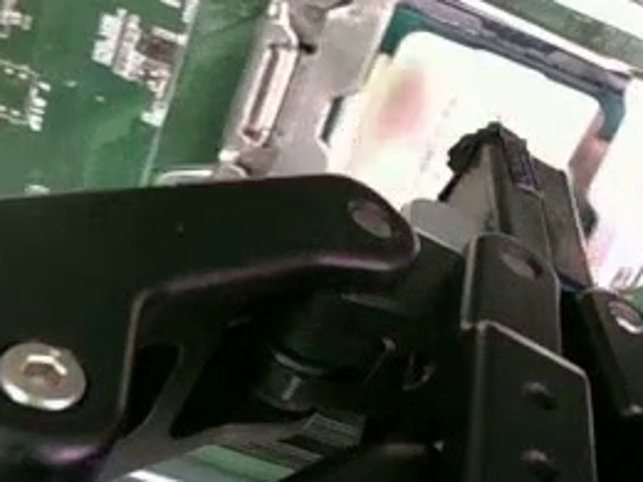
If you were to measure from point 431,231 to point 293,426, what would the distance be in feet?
0.115

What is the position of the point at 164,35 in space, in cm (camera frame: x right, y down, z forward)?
(-2.8, -3.7, 18.1)

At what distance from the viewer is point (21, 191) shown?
199mm

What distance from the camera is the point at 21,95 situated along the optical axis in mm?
190

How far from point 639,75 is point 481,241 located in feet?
0.217

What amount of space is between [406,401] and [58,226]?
0.044 meters

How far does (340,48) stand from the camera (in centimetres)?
17.1

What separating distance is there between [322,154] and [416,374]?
0.074 metres

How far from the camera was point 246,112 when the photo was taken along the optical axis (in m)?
0.180

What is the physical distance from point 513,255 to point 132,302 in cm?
5.7

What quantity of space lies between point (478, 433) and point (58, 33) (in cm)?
12.8

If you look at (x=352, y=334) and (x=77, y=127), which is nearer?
(x=352, y=334)

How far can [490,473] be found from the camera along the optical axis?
8.0cm

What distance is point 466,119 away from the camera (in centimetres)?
17.3

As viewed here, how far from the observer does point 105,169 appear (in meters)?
0.195

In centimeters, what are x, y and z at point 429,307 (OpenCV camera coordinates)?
(1.3, 0.8, 11.7)

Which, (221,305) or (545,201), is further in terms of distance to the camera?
(545,201)

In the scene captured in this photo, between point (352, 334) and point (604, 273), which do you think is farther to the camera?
point (604, 273)

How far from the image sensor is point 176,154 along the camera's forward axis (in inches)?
7.54

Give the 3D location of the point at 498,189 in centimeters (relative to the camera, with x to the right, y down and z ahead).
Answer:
(2.7, -0.8, 14.8)

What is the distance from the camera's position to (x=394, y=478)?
0.087 m

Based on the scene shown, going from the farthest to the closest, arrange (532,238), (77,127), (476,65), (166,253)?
(77,127) → (476,65) → (532,238) → (166,253)

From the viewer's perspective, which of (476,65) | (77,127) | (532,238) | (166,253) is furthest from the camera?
(77,127)
